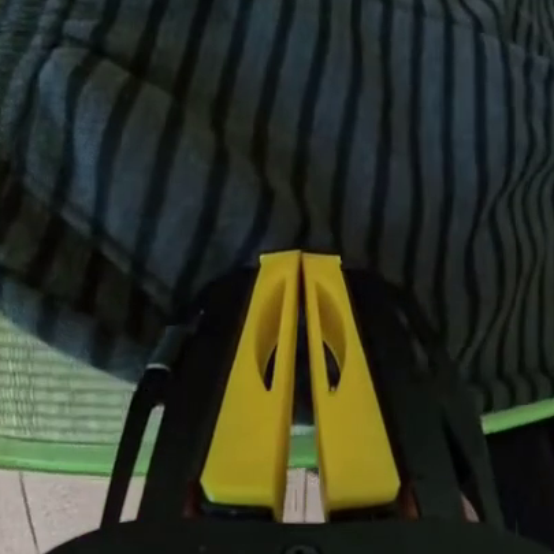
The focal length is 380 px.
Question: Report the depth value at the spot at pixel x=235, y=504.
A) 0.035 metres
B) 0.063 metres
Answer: B)

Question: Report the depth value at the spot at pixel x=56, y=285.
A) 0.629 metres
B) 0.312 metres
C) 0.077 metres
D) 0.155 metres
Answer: D)

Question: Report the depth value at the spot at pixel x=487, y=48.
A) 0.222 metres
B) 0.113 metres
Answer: A)

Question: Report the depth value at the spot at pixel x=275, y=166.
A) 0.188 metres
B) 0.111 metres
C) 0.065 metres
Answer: A)

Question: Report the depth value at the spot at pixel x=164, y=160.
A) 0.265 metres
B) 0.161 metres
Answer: B)

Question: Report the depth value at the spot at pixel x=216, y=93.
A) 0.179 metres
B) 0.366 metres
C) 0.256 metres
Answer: A)

